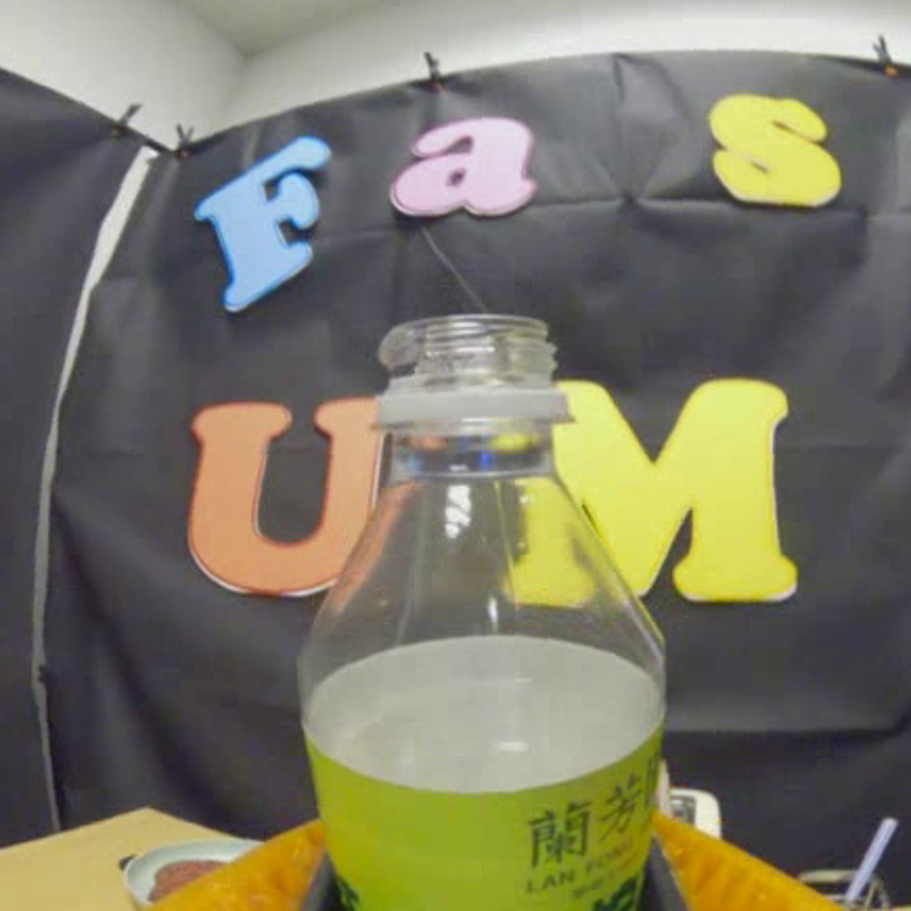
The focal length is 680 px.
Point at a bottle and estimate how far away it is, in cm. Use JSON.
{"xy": [486, 660], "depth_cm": 9.8}
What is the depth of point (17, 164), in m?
0.768
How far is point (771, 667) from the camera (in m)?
0.632
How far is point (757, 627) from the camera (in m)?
0.643
